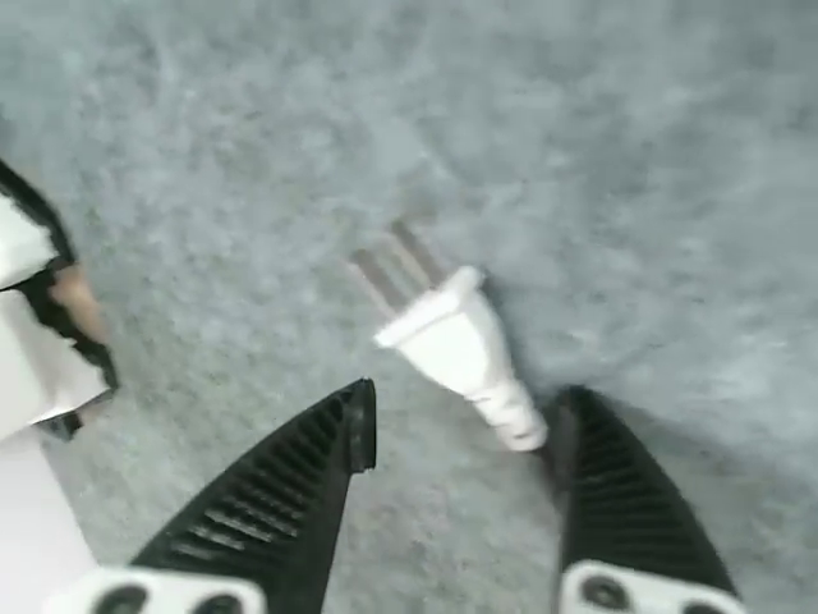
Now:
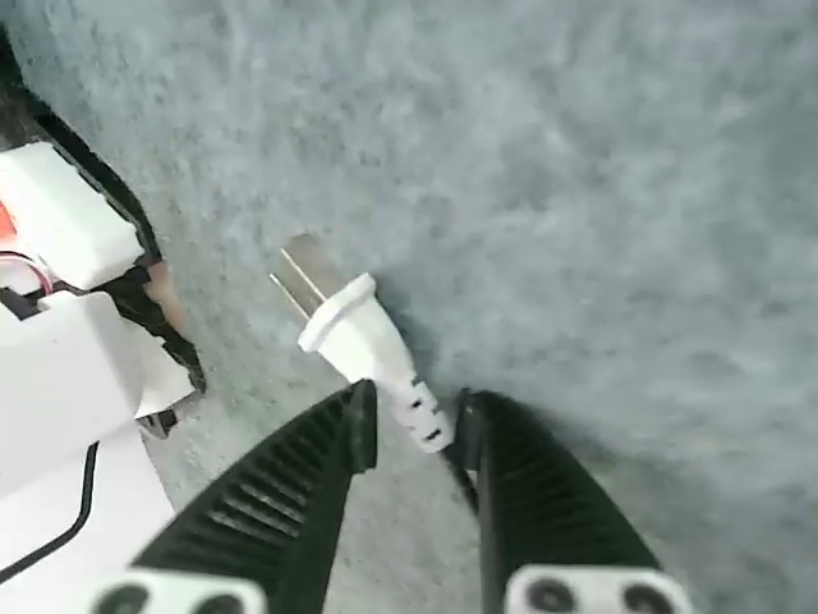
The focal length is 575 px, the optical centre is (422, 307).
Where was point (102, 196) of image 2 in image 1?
[10, 201]
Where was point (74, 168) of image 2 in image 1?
out of view
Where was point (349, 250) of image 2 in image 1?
[272, 255]
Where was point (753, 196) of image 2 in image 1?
[579, 219]
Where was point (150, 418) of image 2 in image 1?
[51, 422]
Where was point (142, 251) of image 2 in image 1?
[55, 254]
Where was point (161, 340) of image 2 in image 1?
[72, 341]
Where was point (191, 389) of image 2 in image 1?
[102, 389]
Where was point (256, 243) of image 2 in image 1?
[180, 248]
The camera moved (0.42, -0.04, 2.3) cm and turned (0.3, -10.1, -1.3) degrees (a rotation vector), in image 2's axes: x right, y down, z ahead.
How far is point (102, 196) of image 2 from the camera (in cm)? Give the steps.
Match in image 1: (10, 201)
Lens distortion: small
With the camera's turn undone = (10, 201) rotated by (-0.3, 10.1, 1.3) degrees = (150, 207)
Disparity in x = 150 − 102 = 48 px
Pixels from centre = 150 − 422 = -272 px
Depth = (focal length × move right − pixels from centre × move ahead) ÷ disparity = (575 × 0.42 − (-272) × 2.3) ÷ 48 = (241.5 − (-625.6)) ÷ 48 = 867.1 ÷ 48 = 18.1 cm
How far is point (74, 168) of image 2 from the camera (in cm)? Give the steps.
Match in image 1: out of view, so can't triangulate
Estimated depth ≈ 18.3 cm
